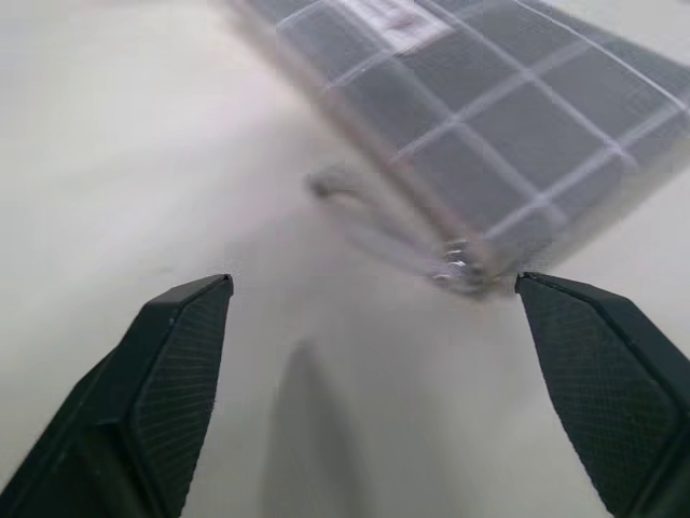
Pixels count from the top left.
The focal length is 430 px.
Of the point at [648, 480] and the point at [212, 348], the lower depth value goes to the point at [648, 480].
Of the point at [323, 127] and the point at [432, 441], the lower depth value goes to the point at [432, 441].
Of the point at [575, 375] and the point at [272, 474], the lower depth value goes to the point at [575, 375].
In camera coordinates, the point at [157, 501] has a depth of six centimetres.
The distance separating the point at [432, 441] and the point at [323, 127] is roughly twelve centimetres.
